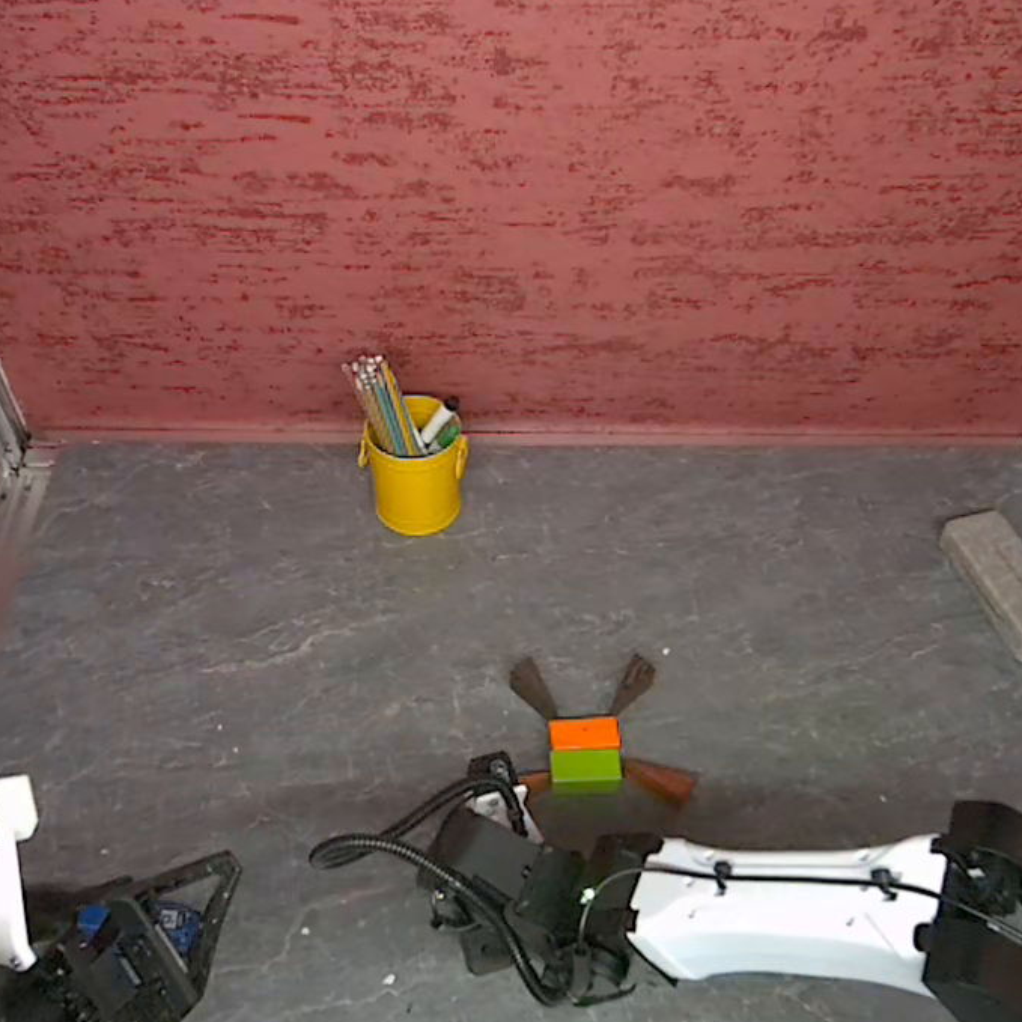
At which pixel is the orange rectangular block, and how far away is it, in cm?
(566, 733), 97.2 cm
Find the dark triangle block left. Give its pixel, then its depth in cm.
(527, 678), 101.3 cm
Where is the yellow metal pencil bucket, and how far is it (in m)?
(417, 495), 1.119 m
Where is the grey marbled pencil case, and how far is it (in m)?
(998, 569), 1.086 m
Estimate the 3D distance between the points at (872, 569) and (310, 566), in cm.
58.2
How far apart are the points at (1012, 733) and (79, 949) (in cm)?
84.3
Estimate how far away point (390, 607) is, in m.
1.087
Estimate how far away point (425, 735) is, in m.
1.002
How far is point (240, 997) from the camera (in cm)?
85.0
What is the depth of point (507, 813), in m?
0.789
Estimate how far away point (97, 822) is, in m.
0.943
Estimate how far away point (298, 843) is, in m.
0.935
